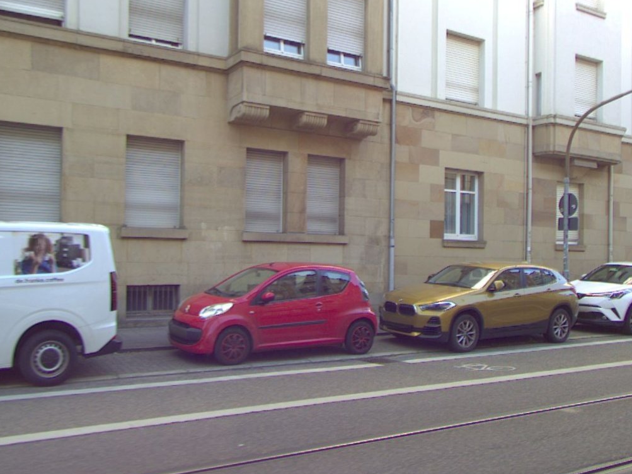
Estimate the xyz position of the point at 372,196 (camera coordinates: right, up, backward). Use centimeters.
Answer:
(136, 94, -1521)

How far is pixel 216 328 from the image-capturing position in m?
8.96

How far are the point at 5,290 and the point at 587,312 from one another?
470 inches

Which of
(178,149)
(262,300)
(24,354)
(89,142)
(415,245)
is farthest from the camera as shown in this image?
(415,245)

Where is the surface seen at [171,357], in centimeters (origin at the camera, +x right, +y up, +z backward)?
(-214, -171, -909)

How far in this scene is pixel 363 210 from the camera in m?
15.0

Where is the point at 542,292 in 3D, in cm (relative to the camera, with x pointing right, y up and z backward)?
(443, -105, -1235)

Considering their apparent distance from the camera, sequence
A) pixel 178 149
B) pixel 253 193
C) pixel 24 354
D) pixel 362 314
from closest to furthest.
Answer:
pixel 24 354 → pixel 362 314 → pixel 178 149 → pixel 253 193

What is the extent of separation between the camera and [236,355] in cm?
923

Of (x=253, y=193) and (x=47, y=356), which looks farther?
(x=253, y=193)

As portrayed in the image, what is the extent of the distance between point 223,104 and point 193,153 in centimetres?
122

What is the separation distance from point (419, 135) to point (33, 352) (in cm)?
1124

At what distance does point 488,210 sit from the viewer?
17.4 m

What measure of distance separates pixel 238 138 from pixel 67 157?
357 cm

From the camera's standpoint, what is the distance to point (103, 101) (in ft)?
38.5

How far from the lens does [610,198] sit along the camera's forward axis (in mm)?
20472

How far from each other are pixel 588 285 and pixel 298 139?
727 centimetres

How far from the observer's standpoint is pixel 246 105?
12.6m

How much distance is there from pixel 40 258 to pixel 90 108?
4.91 metres

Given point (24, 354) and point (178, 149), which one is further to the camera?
point (178, 149)

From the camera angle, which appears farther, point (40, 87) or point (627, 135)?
point (627, 135)

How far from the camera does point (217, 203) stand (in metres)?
13.0

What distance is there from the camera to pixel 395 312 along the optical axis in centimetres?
1127
